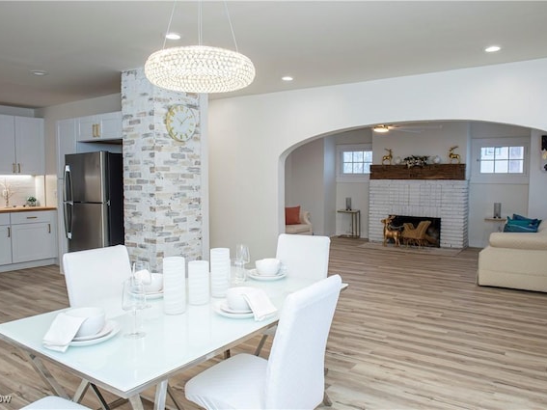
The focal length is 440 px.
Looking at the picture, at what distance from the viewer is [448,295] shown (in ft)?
17.0

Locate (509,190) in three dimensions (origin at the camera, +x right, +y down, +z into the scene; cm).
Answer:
(455, -28, 851)

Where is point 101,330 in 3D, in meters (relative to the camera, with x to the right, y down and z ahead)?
(-0.70, 0.51, 1.78)

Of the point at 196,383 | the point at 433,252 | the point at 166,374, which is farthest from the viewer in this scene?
the point at 433,252

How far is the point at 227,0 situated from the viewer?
9.30 feet

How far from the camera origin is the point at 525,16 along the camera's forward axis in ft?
10.5

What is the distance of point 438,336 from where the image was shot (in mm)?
3829

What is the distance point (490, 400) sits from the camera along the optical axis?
273 centimetres

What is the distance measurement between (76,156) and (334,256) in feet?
14.9

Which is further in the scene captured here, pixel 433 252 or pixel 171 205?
pixel 433 252

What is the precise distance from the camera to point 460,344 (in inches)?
143

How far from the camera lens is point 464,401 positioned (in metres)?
2.71

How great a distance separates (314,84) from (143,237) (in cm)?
280

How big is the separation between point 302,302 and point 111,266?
154 centimetres

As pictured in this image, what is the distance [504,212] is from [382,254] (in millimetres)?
2629

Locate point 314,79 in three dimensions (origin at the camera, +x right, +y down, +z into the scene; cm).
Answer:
(49, -150, 523)

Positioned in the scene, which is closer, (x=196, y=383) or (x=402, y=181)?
(x=196, y=383)

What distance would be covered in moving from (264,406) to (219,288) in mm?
754

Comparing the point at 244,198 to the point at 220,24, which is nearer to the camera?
the point at 220,24

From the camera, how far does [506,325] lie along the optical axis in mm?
4111

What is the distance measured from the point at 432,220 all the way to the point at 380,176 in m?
1.41

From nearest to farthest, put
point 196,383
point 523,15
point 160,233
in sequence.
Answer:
point 196,383
point 523,15
point 160,233

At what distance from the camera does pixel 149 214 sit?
4.55 metres
